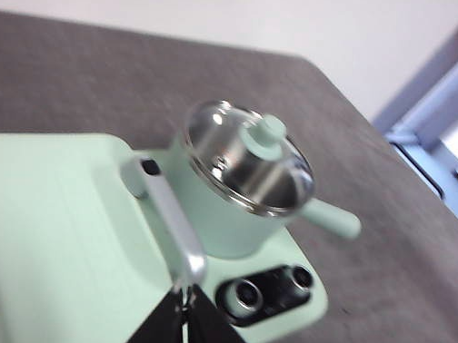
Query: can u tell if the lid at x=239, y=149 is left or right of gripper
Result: right
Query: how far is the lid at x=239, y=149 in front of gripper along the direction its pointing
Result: 304mm
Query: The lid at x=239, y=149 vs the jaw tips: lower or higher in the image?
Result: higher
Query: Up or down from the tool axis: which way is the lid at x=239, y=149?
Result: down
